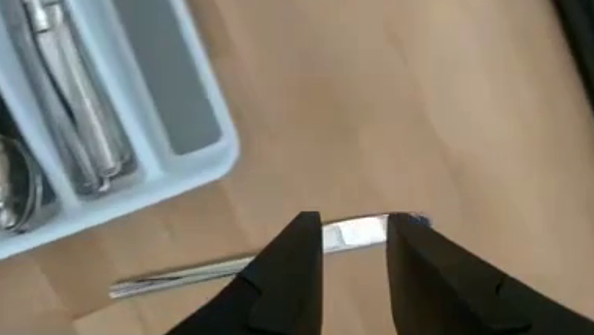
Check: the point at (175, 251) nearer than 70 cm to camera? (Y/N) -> Y.
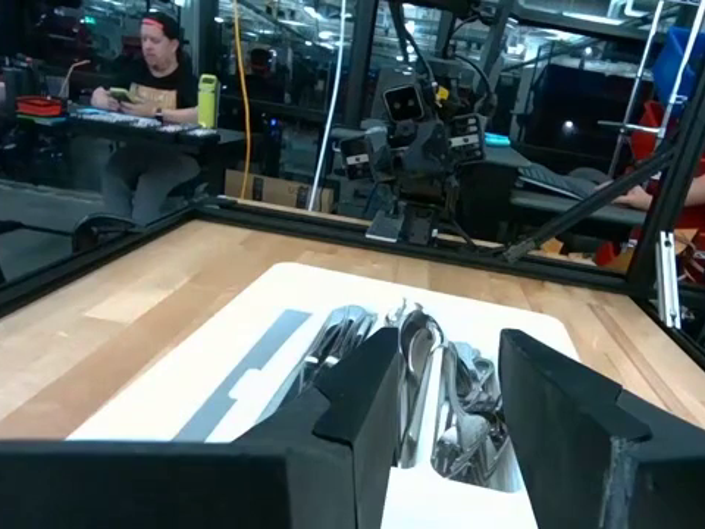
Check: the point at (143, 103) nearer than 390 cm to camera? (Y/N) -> Y.
